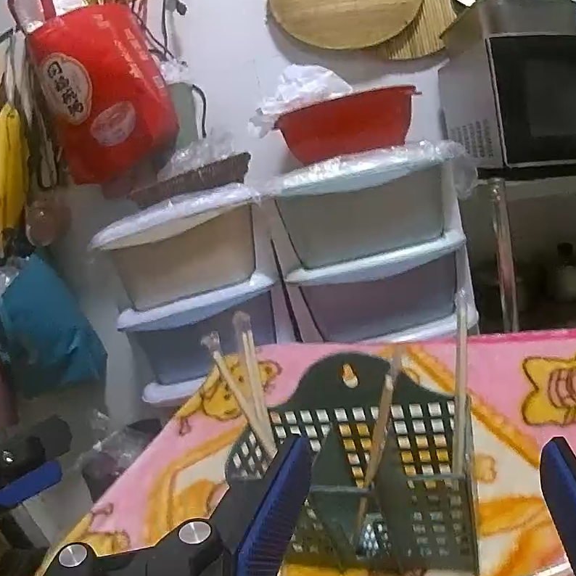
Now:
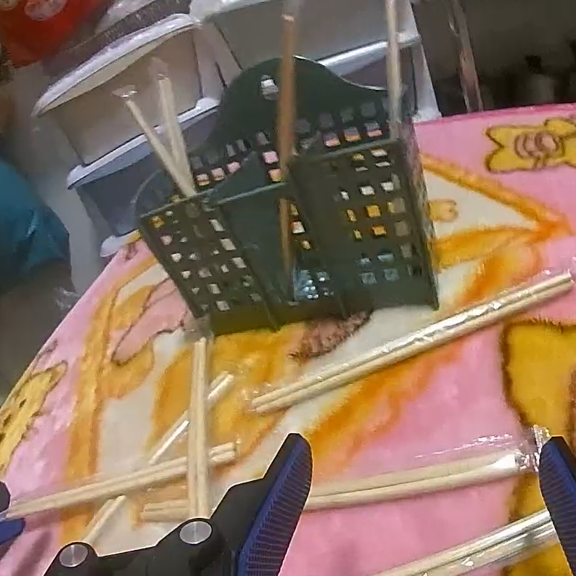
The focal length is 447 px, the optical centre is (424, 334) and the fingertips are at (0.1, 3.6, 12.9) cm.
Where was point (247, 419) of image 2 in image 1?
out of view
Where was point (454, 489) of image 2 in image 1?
out of view
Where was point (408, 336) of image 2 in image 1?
out of view
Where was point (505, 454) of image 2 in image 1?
out of view
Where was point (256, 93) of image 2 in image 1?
[337, 376]
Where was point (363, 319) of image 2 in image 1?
out of view
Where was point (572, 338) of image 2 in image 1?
out of view
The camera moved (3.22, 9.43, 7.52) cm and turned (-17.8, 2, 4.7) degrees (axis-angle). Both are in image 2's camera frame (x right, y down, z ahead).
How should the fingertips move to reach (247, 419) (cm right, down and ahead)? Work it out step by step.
In image 1: out of view, so can't triangulate
Depth ≈ 22.9 cm
Right of the camera ≈ -9.8 cm
Down from the camera ≈ 4.7 cm
Offset = (right, down, depth) - fingertips = (-9.8, 4.7, 22.9) - (0.1, 3.6, 12.9) = (-9.9, 1.1, 10.0) cm
Between the fingers? no
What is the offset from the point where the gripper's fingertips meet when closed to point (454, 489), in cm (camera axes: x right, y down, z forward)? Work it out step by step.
In image 1: out of view, so can't triangulate
Depth ≈ 17.6 cm
Right of the camera ≈ 1.2 cm
Down from the camera ≈ 6.4 cm
Offset = (right, down, depth) - fingertips = (1.2, 6.4, 17.6) - (0.1, 3.6, 12.9) = (1.1, 2.8, 4.7) cm
Between the fingers? no
